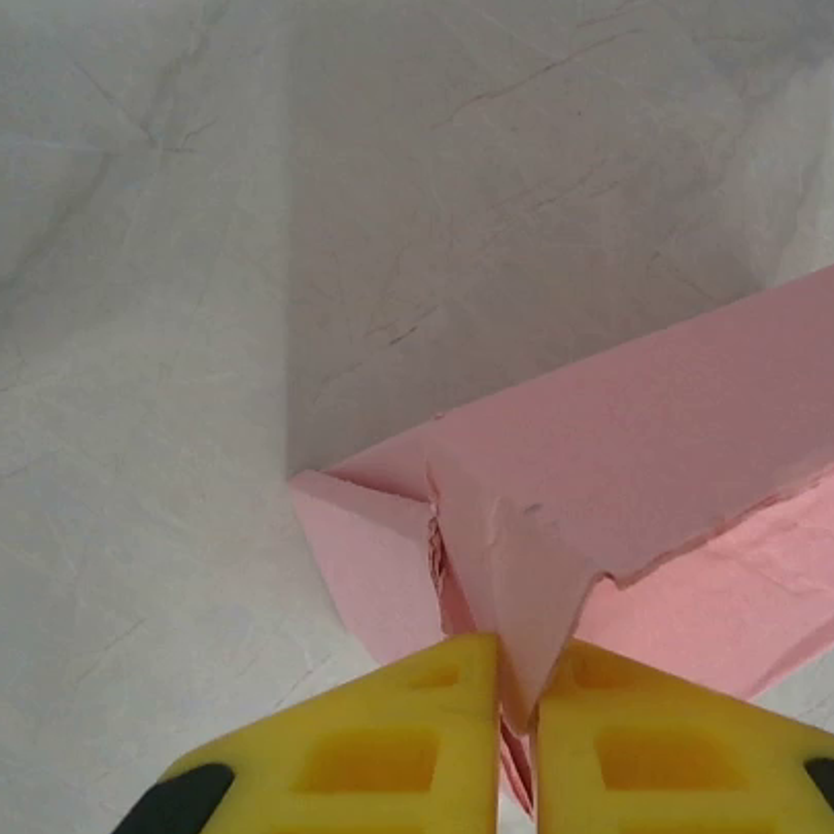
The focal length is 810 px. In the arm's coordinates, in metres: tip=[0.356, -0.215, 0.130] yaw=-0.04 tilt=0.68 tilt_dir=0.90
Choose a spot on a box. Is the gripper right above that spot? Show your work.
Box: at (787, 433)
Going straight down, the gripper lands at: (386, 602)
Gap right in the picture ≈ 0.035 m
Gap up in the picture ≈ 0.027 m
Picture right, in the arm's axes = (cos(yaw), sin(yaw)) = (cos(-0.04), sin(-0.04)) = (0.999, -0.040)
Picture up, in the arm's axes = (-sin(yaw), cos(yaw)) = (0.040, 0.999)
Move = gap right · picture right + gap up · picture up = 0.035 · (0.999, -0.040) + 0.027 · (0.040, 0.999) = (0.036, 0.026) m
New position = tip + move = (0.356, -0.215) + (0.036, 0.026) = (0.392, -0.189) m
Distance to move = √(0.036² + 0.026²) = 0.044 m
Lined up (within 0.02 m)? 0.044 ≥ 0.02, so no
